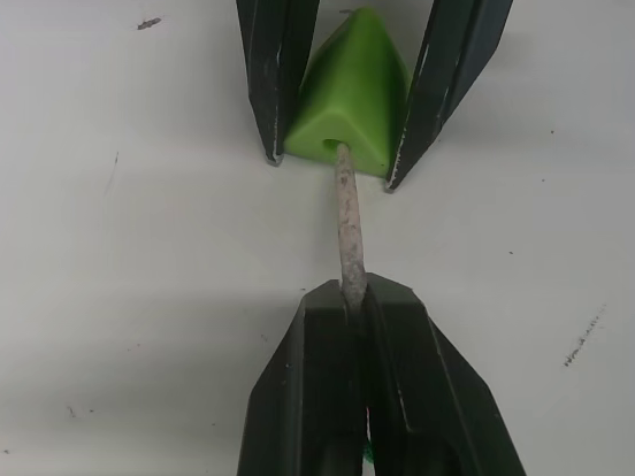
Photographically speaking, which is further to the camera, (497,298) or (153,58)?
(153,58)

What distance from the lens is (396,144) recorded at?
0.370 ft

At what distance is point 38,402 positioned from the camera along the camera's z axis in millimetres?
105

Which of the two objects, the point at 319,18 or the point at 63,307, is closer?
the point at 63,307

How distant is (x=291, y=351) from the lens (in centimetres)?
7.2

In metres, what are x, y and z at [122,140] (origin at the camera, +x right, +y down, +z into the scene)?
(-0.054, -0.027, 0.125)

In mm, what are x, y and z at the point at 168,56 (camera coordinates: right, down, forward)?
(-44, -53, 134)

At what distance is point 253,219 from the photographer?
0.118m

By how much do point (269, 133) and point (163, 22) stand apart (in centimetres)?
5.8

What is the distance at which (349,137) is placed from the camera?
11.0cm

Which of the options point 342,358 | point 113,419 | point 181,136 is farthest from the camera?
point 181,136

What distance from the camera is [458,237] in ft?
0.379

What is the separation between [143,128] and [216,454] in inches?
3.46

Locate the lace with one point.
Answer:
[346,210]

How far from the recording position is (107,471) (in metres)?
0.100

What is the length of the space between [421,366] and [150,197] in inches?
3.39

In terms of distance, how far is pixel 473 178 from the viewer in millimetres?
120

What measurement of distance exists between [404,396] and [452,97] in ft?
0.218
